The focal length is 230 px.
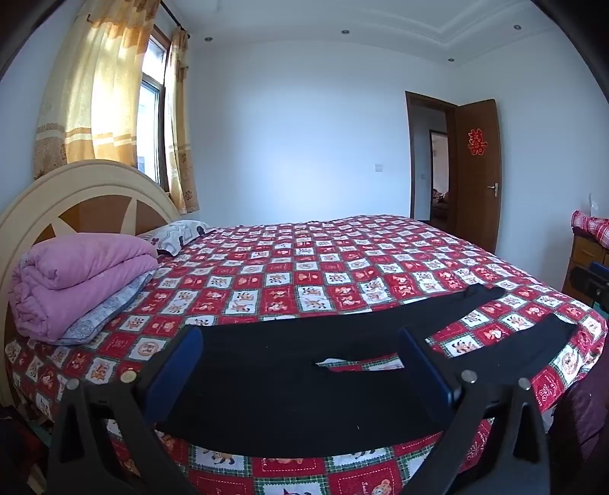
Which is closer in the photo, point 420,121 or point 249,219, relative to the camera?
point 249,219

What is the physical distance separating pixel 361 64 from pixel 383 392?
10.106ft

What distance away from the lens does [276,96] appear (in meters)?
2.076

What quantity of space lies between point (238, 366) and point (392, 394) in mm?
265

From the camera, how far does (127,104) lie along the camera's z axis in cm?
87.4

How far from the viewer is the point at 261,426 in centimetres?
26.4

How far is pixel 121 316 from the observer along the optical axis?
51.3 cm

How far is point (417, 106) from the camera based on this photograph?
2.309 m

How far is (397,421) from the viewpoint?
0.832ft

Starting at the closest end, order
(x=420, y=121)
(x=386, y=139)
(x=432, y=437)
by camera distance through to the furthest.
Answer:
(x=432, y=437) → (x=386, y=139) → (x=420, y=121)

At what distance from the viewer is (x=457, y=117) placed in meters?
2.102

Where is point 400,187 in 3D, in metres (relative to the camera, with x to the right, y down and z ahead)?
(1.230, -0.860, 2.499)

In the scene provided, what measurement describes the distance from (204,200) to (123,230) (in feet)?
4.728

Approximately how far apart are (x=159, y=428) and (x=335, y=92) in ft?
9.497

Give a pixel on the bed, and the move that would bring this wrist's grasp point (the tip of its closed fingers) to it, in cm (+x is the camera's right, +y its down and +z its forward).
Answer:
[342,259], offset (18.0, -3.6, 78.4)

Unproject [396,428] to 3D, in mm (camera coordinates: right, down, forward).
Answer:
(140, 238, 245)

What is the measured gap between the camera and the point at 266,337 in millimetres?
458

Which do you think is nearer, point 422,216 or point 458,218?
point 458,218
